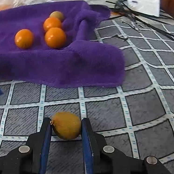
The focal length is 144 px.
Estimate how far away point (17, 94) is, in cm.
16.4
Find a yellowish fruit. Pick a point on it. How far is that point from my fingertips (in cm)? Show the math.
Where the fingertips would meet: pixel (67, 125), depth ≈ 12.9 cm
Yellowish fruit: pixel (66, 125), depth ≈ 10.7 cm
Forward = object depth − fingertip depth = 10.7 − 12.9 = -2.2 cm
Right of the fingertips ≈ -0.1 cm
Down from the fingertips ≈ -0.6 cm
Straight-line distance = √(forward² + right² + down²) = √((-2.2)² + (-0.1)² + (-0.6)²) = 2.3 cm
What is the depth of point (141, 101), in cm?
13.1
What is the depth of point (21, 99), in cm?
15.9
